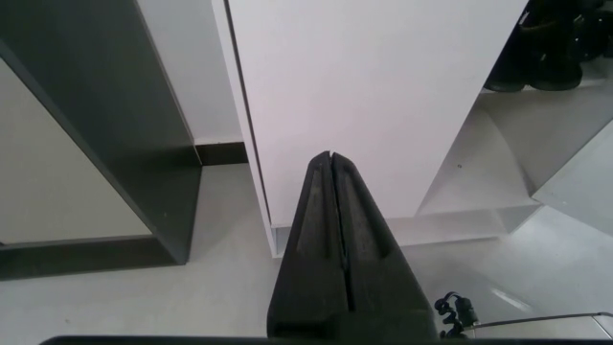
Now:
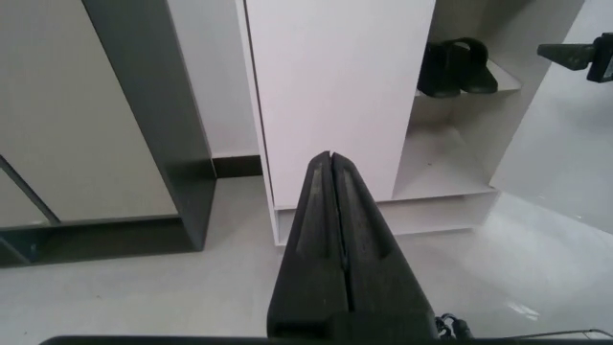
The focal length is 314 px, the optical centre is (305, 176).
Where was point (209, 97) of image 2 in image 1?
[186, 74]
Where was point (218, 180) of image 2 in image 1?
[205, 168]
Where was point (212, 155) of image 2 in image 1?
[194, 142]
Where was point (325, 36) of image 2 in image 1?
[352, 26]
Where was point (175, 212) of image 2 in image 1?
[149, 231]
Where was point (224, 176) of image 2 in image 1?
[212, 164]
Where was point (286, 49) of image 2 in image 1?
[291, 44]
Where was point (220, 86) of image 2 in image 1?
[200, 61]
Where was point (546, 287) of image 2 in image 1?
[581, 312]
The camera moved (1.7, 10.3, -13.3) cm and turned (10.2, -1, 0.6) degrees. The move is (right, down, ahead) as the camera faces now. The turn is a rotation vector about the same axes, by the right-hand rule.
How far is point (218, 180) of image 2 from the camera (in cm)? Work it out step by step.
Same point in image 1: (205, 168)
Lens distortion: small
With the camera's turn undone = (205, 168) rotated by (-10.2, 1, -0.6) degrees = (210, 225)
Parallax in y = 225 - 180 = 45 px
Pixels from centre = 225 - 176 = 49 px
Depth = (focal length × move down - pixels from centre × move ahead) / parallax = (314 × 10.3 - 49 × (-13.3)) / 45 = (3234.2 - (-651.7)) / 45 = 3885.9 / 45 = 86.4 cm
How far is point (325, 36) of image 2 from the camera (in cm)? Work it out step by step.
Same point in image 1: (352, 26)
Lens distortion: small
With the camera's turn undone = (352, 26) rotated by (-10.2, 1, -0.6) degrees = (353, 89)
Parallax in y = 89 - 36 = 53 px
Pixels from centre = 89 - 176 = -87 px
Depth = (focal length × move down - pixels from centre × move ahead) / parallax = (314 × 10.3 - (-87) × (-13.3)) / 53 = (3234.2 - 1157.1) / 53 = 2077.1 / 53 = 39.2 cm
